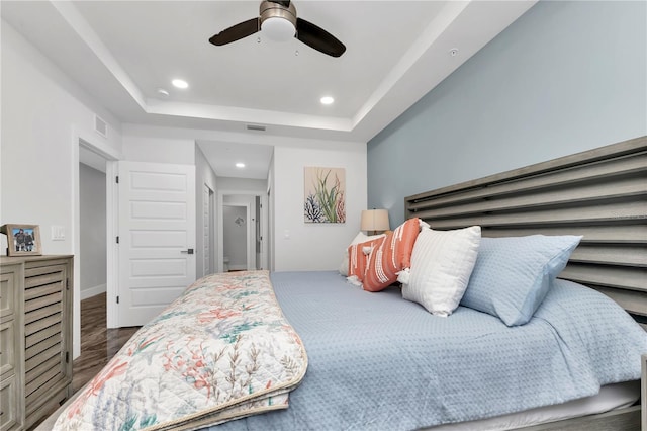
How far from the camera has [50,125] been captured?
6.99ft

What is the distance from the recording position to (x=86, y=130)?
104 inches

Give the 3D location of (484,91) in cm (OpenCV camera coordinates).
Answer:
(120, -92, 208)

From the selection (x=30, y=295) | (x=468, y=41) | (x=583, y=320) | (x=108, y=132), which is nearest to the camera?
(x=583, y=320)

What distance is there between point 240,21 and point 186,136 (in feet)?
6.61

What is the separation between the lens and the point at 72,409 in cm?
78

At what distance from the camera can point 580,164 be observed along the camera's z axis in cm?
144

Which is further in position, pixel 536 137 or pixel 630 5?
pixel 536 137

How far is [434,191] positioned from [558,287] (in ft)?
4.59

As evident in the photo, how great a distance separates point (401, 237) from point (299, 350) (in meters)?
1.10

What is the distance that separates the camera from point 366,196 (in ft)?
13.8

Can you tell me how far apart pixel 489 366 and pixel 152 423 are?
112 cm

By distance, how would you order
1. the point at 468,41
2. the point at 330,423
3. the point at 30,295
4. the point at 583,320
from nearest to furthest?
the point at 330,423, the point at 583,320, the point at 30,295, the point at 468,41

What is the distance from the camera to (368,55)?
7.91ft

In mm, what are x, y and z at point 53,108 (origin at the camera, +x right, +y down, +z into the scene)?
(-2099, -828, 2170)

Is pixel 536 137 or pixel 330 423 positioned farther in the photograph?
pixel 536 137

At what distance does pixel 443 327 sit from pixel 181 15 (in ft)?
8.24

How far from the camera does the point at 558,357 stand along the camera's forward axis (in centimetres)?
108

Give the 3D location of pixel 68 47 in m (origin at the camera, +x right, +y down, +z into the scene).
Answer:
(-1.84, -1.22, 2.02)

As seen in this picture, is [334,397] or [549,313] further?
[549,313]

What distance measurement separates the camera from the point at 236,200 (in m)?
8.09

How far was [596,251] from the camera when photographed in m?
1.36

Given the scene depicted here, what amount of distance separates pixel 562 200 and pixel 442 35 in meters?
1.35
